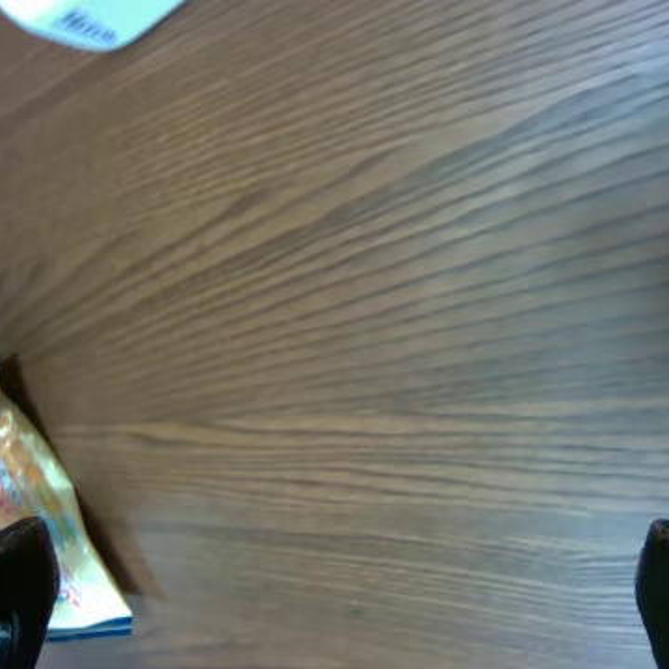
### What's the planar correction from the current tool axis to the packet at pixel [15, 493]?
Left: 240 mm, down: 215 mm.

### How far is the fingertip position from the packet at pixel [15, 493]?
422 mm.

